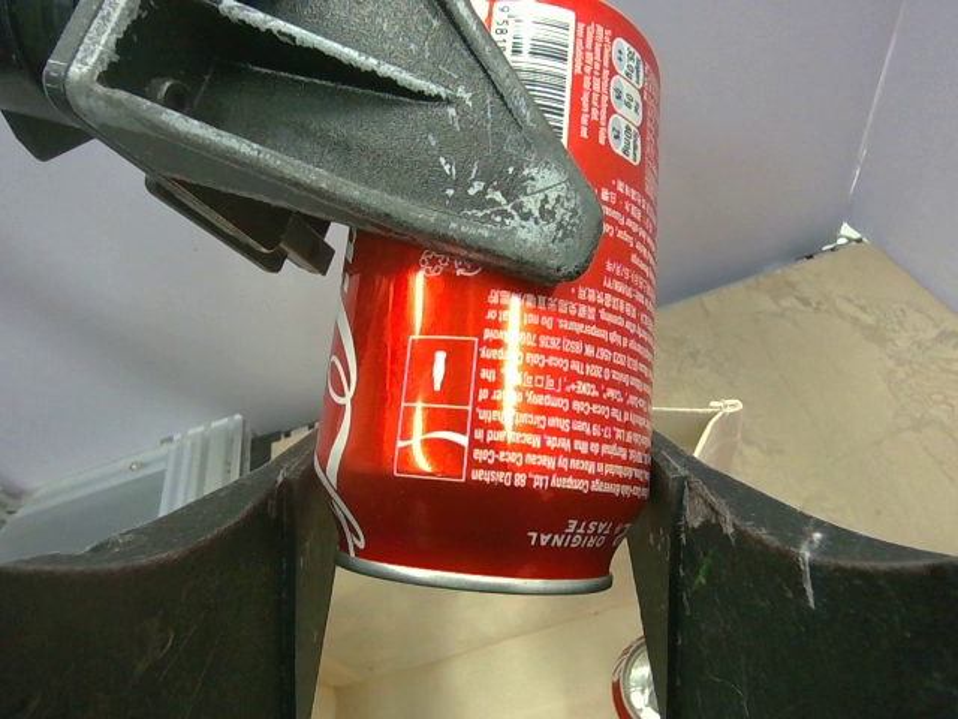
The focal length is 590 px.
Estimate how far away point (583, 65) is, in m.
0.110
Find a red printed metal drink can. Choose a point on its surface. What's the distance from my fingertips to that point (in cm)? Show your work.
Where the fingertips would meet: at (484, 429), depth ≈ 15.0 cm
Red printed metal drink can: at (496, 421), depth ≈ 9.4 cm
Forward = object depth - fingertip depth = 9.4 - 15.0 = -5.6 cm
Right of the fingertips ≈ 0.2 cm
Down from the fingertips ≈ -0.7 cm
Straight-line distance = √(forward² + right² + down²) = √((-5.6)² + 0.2² + (-0.7)²) = 5.6 cm
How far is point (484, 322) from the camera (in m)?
0.097
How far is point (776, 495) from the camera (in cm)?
49.2
